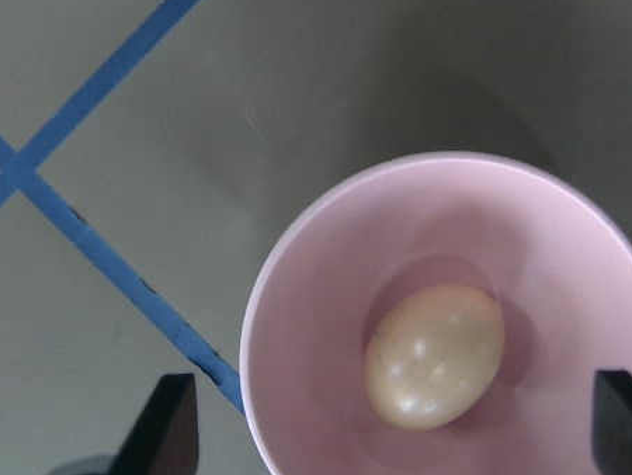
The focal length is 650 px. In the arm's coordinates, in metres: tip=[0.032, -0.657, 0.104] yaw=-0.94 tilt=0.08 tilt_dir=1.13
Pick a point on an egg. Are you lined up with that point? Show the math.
Egg: at (434, 352)
Where the gripper would land: (380, 292)
Error right in the picture ≈ 0.019 m
Error up in the picture ≈ -0.014 m
Picture right, in the arm's axes = (cos(yaw), sin(yaw)) = (cos(-0.94), sin(-0.94)) = (0.590, -0.808)
Picture up, in the arm's axes = (-sin(yaw), cos(yaw)) = (0.808, 0.590)
Move = error right × picture right + error up × picture up = 0.019 × (0.590, -0.808) + (-0.014) × (0.808, 0.590) = (0.000, -0.024) m
Target = tip + move = (0.032, -0.657) + (0.000, -0.024) = (0.032, -0.681) m
Length of the move = √(0.000² + (-0.024)²) = 0.024 m
Lined up (within 0.02 m)? 0.024 ≥ 0.02, so no
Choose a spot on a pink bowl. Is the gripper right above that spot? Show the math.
Pink bowl: at (490, 222)
Where the gripper would land: (380, 292)
Error right in the picture ≈ 0.040 m
Error up in the picture ≈ 0.030 m
Picture right, in the arm's axes = (cos(yaw), sin(yaw)) = (cos(-0.94), sin(-0.94)) = (0.590, -0.808)
Picture up, in the arm's axes = (-sin(yaw), cos(yaw)) = (0.808, 0.590)
Move = error right × picture right + error up × picture up = 0.040 × (0.590, -0.808) + 0.030 × (0.808, 0.590) = (0.048, -0.015) m
Target = tip + move = (0.032, -0.657) + (0.048, -0.015) = (0.080, -0.672) m
Length of the move = √(0.048² + (-0.015)²) = 0.050 m
Lined up (within 0.02 m)? 0.050 ≥ 0.02, so no
